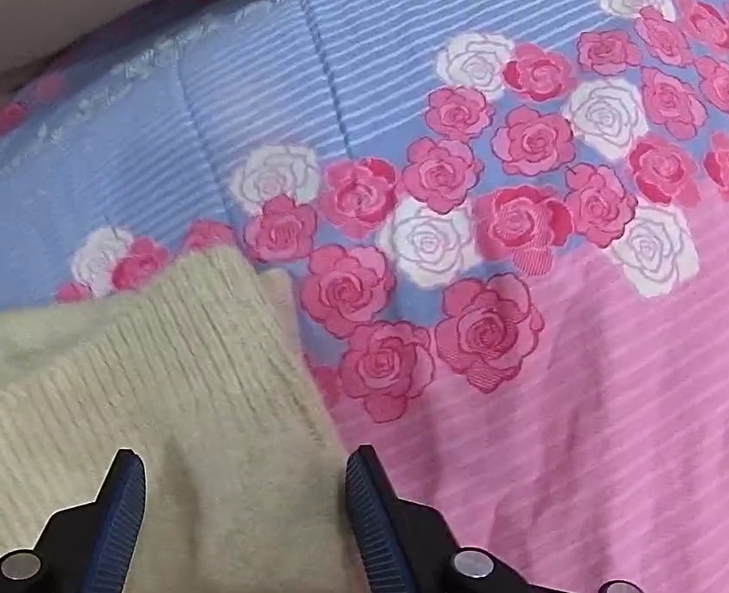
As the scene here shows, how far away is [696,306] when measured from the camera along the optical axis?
0.151 m

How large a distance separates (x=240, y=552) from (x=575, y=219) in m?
0.150

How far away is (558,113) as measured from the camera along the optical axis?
0.626ft

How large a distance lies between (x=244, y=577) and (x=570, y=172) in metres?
0.170

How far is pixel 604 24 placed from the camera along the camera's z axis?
0.656ft

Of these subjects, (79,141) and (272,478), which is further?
(79,141)

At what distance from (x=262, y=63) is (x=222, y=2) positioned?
116mm

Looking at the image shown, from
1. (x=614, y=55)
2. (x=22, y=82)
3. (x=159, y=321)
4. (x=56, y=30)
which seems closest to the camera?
(x=159, y=321)

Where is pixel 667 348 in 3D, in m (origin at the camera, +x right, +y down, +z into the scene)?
(0.098, 0.014, 0.149)

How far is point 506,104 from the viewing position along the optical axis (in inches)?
7.81

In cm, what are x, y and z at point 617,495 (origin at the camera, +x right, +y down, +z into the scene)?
(7.7, 5.5, 13.5)

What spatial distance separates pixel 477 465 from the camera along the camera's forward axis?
0.493 ft

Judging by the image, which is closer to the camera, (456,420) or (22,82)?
(456,420)

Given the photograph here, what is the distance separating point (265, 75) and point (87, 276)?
127 millimetres

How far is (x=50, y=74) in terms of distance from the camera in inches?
13.38

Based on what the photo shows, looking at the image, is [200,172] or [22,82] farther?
[22,82]

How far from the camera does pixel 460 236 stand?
184mm

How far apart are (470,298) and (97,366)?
0.126 meters

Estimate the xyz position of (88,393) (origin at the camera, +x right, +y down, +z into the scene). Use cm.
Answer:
(-8.9, 3.1, 15.4)

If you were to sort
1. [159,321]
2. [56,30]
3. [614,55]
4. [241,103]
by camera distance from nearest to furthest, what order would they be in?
[159,321], [614,55], [241,103], [56,30]

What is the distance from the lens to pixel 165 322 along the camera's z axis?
0.164 metres

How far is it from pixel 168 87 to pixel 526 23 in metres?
0.179

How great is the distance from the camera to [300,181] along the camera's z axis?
21.0 centimetres
